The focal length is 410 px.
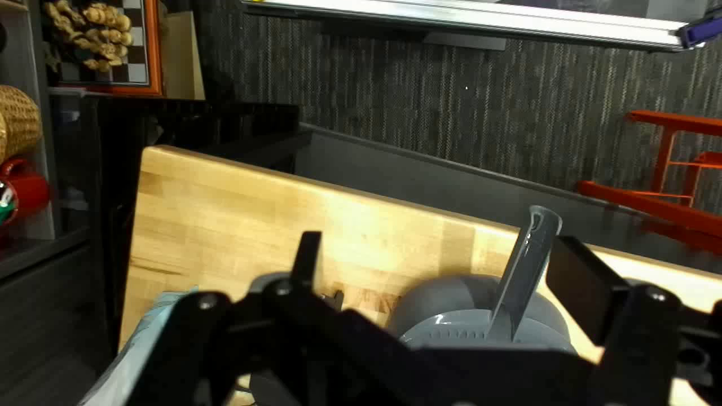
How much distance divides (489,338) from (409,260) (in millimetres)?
121

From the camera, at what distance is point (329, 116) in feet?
4.794

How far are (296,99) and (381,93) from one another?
30.0 cm

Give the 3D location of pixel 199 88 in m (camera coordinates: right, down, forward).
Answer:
(-0.501, -0.355, 1.282)

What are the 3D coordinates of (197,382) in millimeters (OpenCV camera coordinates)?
(-32, 35, 80)

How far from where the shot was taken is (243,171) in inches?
18.55

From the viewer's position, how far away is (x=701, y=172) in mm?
1427

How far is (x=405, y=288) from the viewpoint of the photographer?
1.612ft

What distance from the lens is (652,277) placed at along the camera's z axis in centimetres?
47.9

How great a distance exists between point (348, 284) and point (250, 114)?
65.0 centimetres

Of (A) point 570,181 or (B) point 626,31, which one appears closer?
(B) point 626,31

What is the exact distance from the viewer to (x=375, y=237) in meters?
0.480

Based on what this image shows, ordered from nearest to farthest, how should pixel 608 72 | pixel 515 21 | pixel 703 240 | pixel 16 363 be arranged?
pixel 515 21 → pixel 16 363 → pixel 703 240 → pixel 608 72

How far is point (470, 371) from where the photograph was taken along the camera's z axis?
3.32 inches

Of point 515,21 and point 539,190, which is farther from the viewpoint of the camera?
point 539,190

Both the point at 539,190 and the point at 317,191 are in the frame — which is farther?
the point at 539,190

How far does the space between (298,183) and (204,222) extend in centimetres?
12.0

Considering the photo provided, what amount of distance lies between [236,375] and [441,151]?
4.642 ft

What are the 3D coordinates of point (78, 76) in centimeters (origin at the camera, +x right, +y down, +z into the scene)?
(-68.0, -30.4, 99.3)

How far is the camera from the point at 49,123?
2.453 ft

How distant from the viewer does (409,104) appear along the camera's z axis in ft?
4.720

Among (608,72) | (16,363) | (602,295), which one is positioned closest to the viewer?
(602,295)

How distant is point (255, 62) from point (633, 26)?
1204 millimetres
